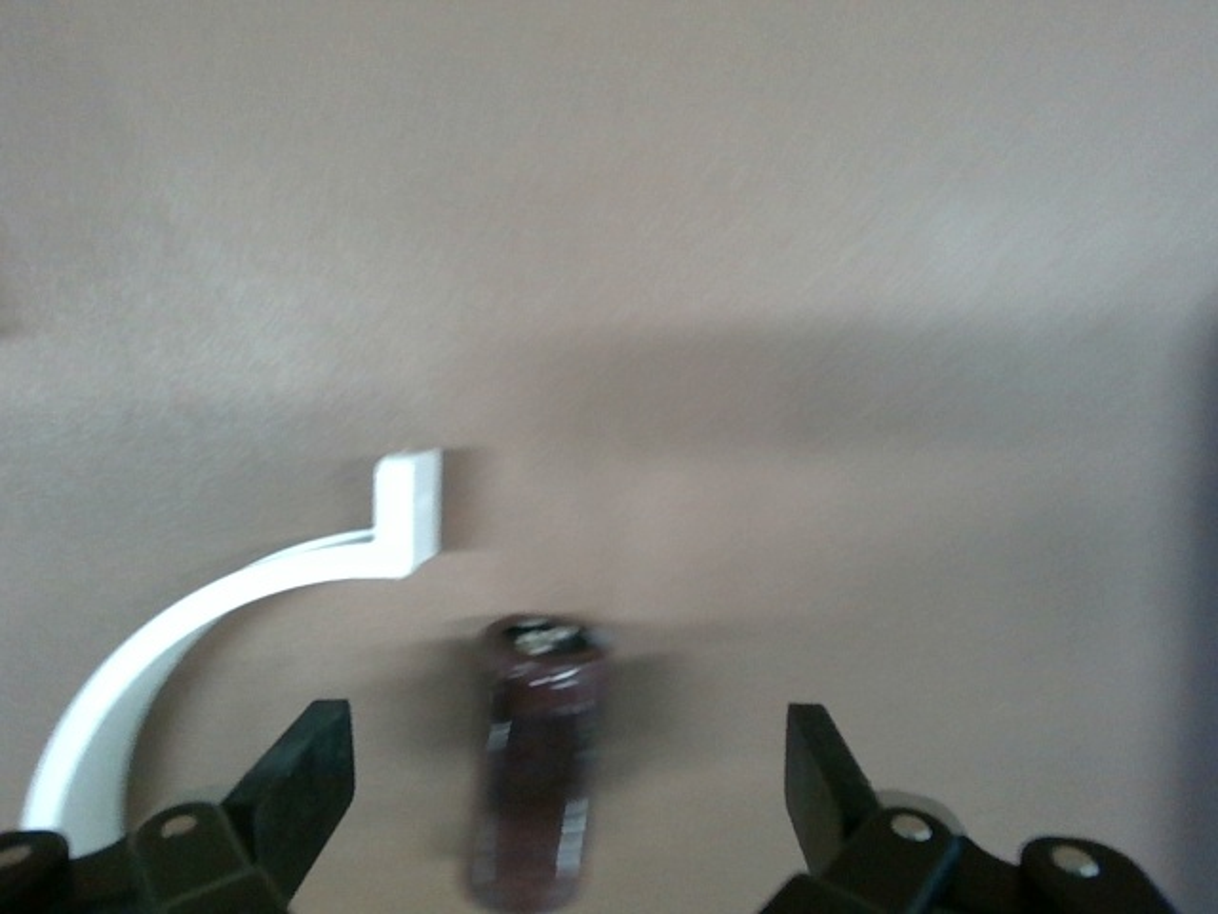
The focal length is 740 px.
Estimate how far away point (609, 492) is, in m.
0.18
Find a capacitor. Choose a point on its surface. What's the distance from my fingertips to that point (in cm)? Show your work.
Where the fingertips would meet: pixel (568, 744), depth ~ 16.4 cm
Capacitor: pixel (541, 764), depth ~ 15.9 cm
Ahead = object depth - fingertip depth = 15.9 - 16.4 = -0.5 cm
Right of the fingertips ~ -0.6 cm
Down from the fingertips ~ 0.2 cm
Straight-line distance = sqrt(ahead**2 + right**2 + down**2) = sqrt((-0.5)**2 + (-0.6)**2 + 0.2**2) = 0.8 cm
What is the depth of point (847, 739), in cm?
19.0
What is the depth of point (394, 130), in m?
0.17
